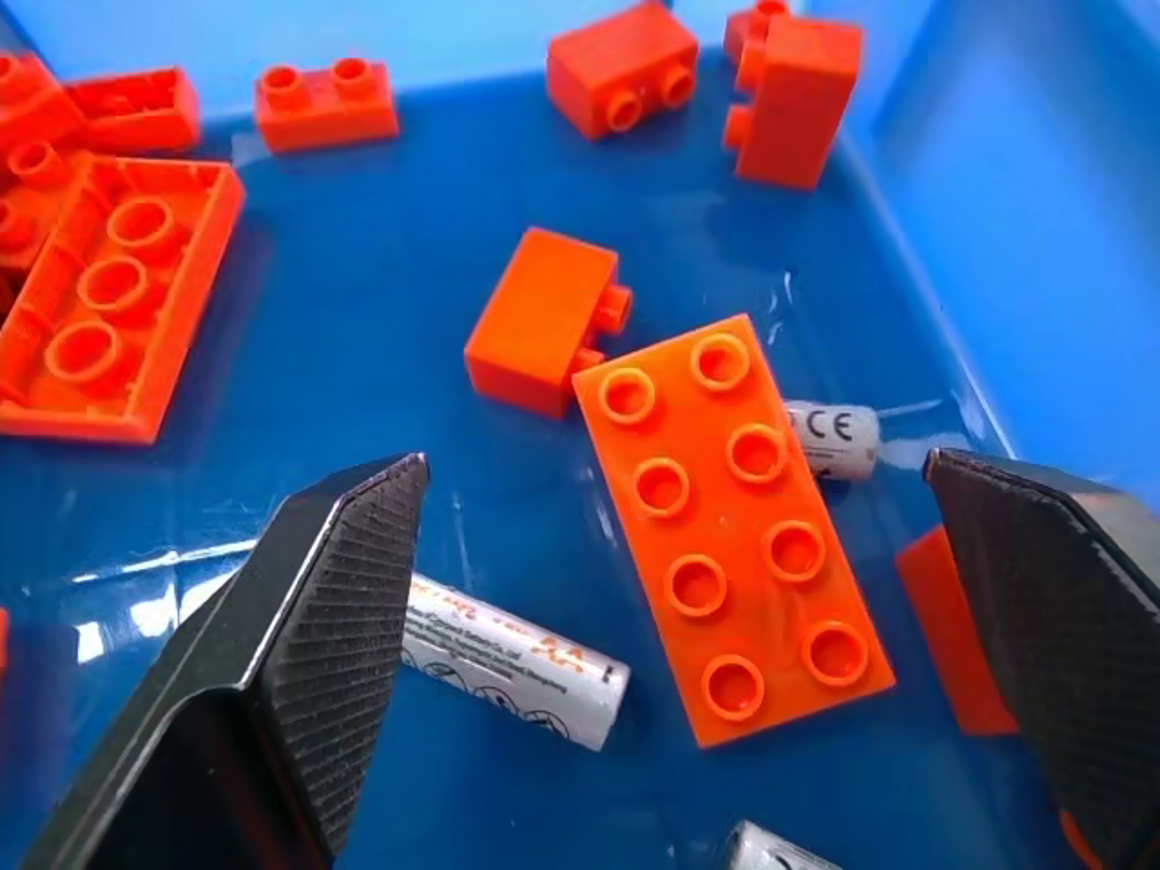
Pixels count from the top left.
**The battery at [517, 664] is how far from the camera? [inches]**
About 4.1 in.

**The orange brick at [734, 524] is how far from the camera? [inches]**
About 4.2 in.

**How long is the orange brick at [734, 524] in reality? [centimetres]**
Estimated 5.9 cm.

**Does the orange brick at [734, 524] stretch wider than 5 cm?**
No.

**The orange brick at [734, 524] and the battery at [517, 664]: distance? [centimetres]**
approx 3.8 cm

